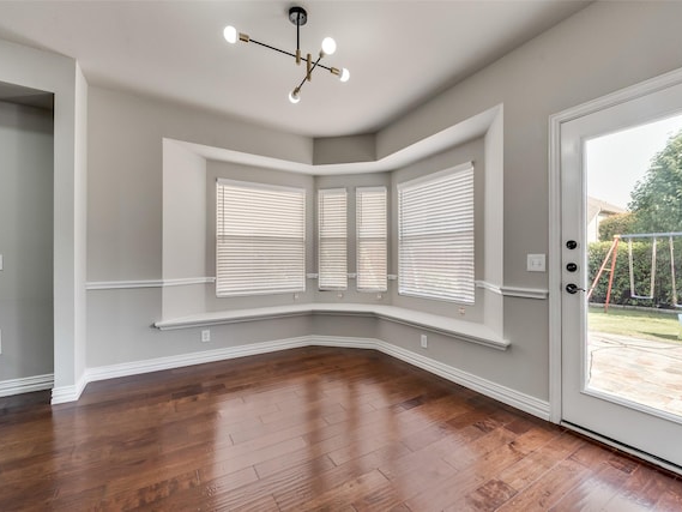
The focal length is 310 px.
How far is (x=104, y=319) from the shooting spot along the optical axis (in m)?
2.94

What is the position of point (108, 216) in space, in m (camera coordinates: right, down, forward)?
(-2.15, -0.36, 2.94)

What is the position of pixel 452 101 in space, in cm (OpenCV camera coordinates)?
(101, -140, 277)

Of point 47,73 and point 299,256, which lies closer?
point 47,73

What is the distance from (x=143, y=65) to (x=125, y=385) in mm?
2721

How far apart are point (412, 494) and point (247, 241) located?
10.3 feet

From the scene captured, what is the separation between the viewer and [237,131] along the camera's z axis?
138 inches

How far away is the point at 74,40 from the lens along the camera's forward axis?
7.52ft

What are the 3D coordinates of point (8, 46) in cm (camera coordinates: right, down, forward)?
(-242, -153, 234)

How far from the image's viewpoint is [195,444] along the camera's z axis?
1924 millimetres

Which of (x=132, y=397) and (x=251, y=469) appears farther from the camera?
(x=132, y=397)

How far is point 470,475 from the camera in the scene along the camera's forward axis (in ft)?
5.23

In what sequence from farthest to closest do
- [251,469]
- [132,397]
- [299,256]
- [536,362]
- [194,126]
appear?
[299,256]
[194,126]
[132,397]
[536,362]
[251,469]

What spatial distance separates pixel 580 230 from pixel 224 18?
2.70 metres

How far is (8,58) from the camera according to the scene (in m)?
2.34

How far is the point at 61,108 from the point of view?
248 centimetres

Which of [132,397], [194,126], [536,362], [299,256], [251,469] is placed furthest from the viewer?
[299,256]

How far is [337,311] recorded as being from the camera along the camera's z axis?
3846 millimetres

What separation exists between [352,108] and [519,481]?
10.6 ft

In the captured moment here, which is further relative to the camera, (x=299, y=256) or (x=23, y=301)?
(x=299, y=256)

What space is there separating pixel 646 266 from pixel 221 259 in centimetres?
376

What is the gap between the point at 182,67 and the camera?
101 inches

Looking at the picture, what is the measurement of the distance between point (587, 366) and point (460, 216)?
1713 mm
